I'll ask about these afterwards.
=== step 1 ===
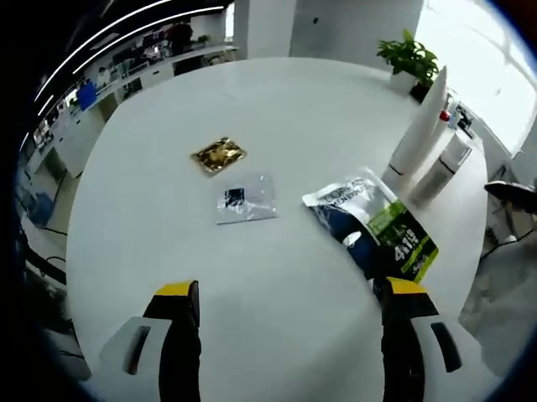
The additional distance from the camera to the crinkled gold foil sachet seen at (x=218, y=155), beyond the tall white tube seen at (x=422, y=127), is 0.097 m.
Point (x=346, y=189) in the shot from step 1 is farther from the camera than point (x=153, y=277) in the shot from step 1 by 0.077 m.
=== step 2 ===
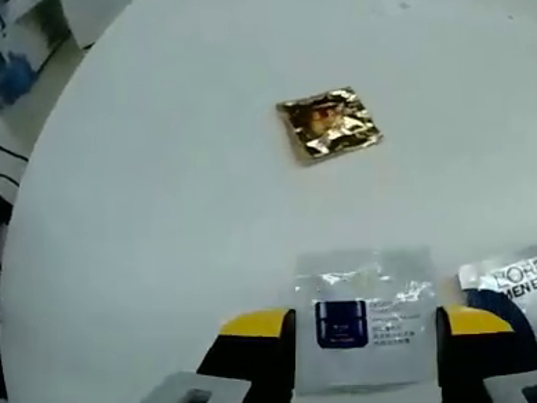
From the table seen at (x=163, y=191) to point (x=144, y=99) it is 0.116 m.
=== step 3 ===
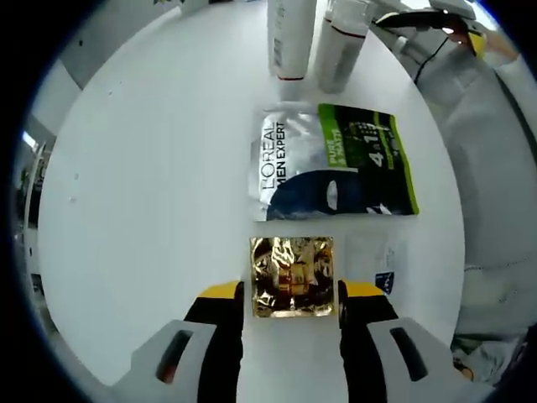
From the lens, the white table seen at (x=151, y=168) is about 0.139 m away.
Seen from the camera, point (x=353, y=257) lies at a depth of 0.131 m.
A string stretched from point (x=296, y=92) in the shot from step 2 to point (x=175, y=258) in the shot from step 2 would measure 0.154 m.
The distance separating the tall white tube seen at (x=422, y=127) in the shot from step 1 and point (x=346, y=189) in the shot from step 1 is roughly 0.121 m.
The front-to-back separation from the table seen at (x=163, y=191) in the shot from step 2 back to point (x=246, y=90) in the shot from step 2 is 0.036 m.
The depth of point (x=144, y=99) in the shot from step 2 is 0.257 m.
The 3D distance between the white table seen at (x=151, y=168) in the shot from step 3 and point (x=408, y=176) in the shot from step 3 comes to 0.262 m.
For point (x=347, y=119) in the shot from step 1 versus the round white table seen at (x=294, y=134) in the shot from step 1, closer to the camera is the round white table seen at (x=294, y=134) in the shot from step 1.
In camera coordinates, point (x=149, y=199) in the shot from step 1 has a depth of 0.180 m.
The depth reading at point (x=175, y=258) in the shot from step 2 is 0.174 m.
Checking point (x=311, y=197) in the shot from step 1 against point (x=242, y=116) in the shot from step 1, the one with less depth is point (x=311, y=197) in the shot from step 1.
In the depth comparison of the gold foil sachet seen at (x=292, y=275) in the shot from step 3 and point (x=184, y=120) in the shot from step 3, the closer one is the gold foil sachet seen at (x=292, y=275) in the shot from step 3.
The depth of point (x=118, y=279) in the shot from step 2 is 0.174 m.
